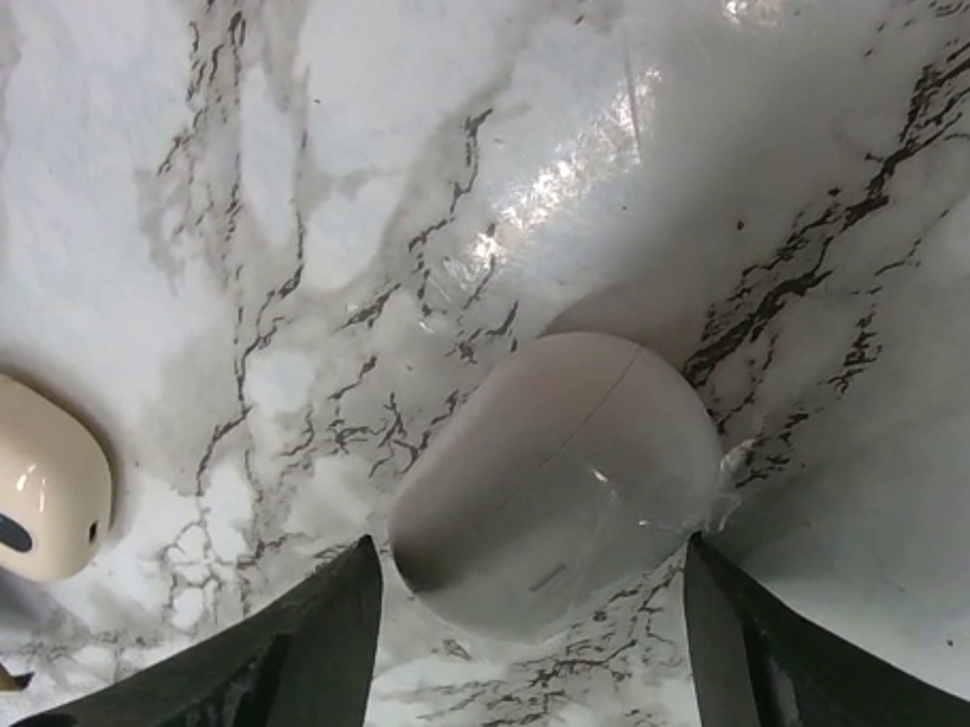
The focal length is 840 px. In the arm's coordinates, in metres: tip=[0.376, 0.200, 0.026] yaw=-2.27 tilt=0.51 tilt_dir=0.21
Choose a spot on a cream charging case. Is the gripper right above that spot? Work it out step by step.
Cream charging case: at (13, 470)
Spot straight below the gripper: (532, 569)
Gap right in the picture ≈ -0.121 m
Gap up in the picture ≈ -0.002 m
Picture right, in the arm's axes = (cos(yaw), sin(yaw)) = (cos(-2.27), sin(-2.27)) = (-0.644, -0.765)
Picture up, in the arm's axes = (-sin(yaw), cos(yaw)) = (0.765, -0.644)
Move = gap right × picture right + gap up × picture up = -0.121 × (-0.644, -0.765) + (-0.002) × (0.765, -0.644) = (0.076, 0.094) m
New position = tip + move = (0.376, 0.200) + (0.076, 0.094) = (0.452, 0.294) m
Distance to move = √(0.076² + 0.094²) = 0.121 m
Lined up (within 0.02 m)? 0.121 ≥ 0.02, so no
